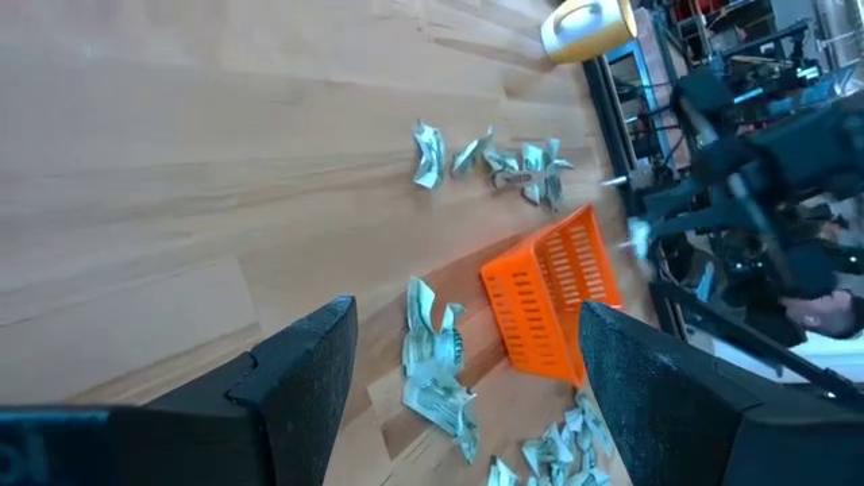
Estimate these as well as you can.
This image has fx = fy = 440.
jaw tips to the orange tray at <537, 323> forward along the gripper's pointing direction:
18.7 centimeters
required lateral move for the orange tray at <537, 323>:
right
